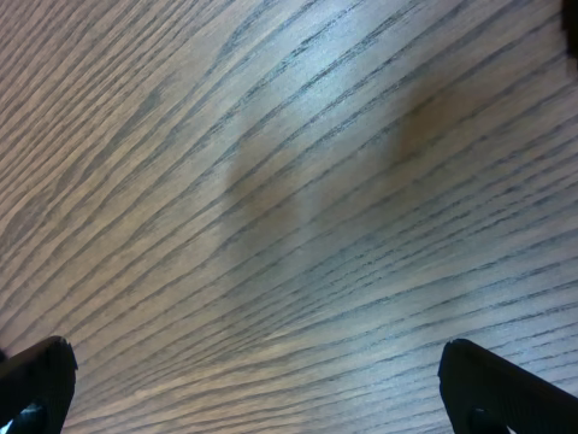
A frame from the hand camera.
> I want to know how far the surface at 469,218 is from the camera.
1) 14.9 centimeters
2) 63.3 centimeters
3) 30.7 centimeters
1) 14.9 centimeters
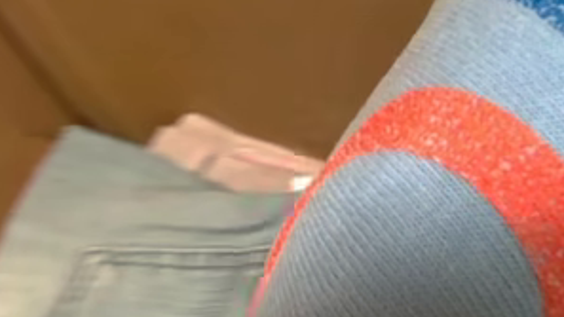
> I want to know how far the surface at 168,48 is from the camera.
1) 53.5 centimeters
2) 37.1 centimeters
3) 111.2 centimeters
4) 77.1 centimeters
2) 37.1 centimeters
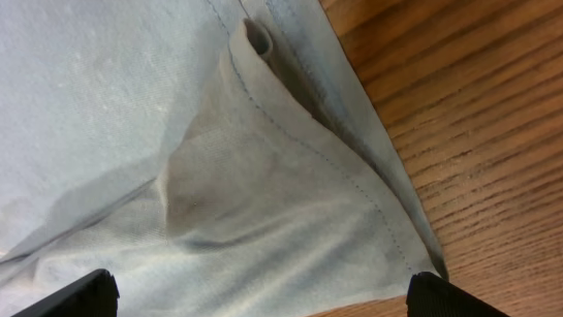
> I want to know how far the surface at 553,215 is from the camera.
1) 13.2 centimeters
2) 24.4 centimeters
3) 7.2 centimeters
1) 13.2 centimeters
